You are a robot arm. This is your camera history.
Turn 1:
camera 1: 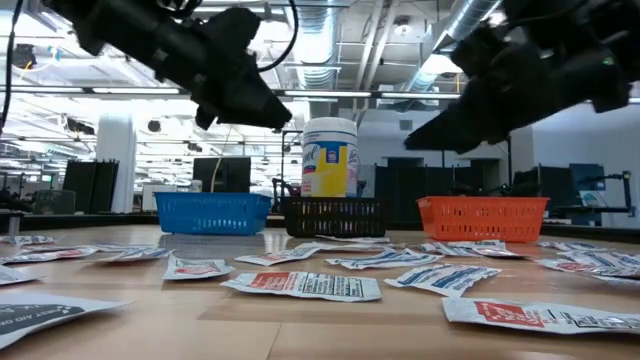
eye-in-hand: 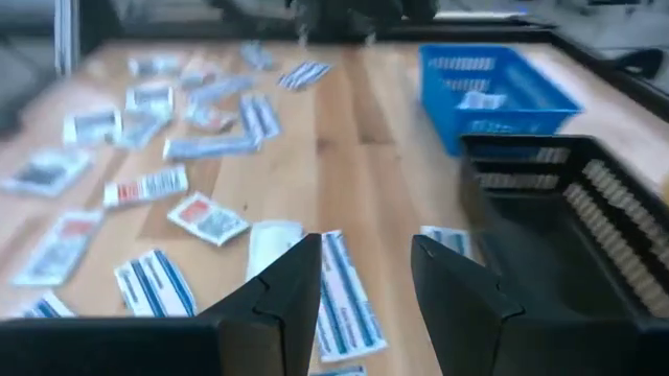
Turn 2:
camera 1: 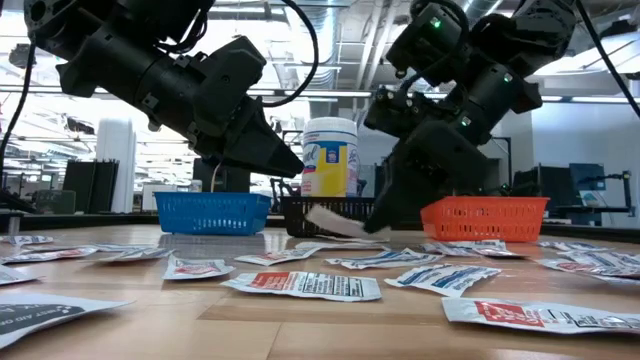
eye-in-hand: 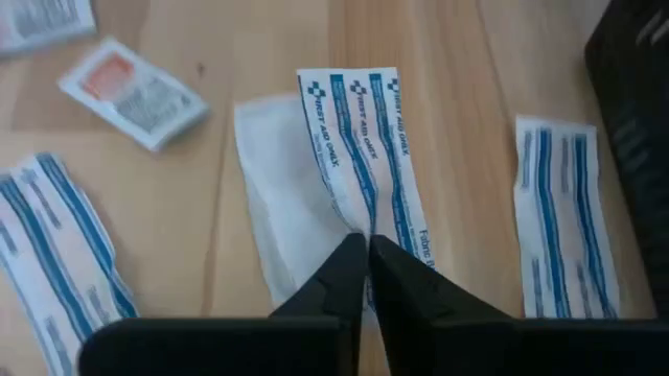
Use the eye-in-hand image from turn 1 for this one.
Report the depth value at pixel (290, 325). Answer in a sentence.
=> In camera coordinates, pixel (290, 325) has a depth of 6.4 cm.
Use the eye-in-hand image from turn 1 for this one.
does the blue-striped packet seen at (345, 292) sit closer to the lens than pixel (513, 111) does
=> yes
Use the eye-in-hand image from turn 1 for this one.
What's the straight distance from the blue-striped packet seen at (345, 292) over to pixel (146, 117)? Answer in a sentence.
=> Taking depth into account, the blue-striped packet seen at (345, 292) and pixel (146, 117) are 29.1 cm apart.
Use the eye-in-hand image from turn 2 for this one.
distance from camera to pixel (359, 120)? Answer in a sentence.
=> Measured from the camera, pixel (359, 120) is 13.7 cm away.
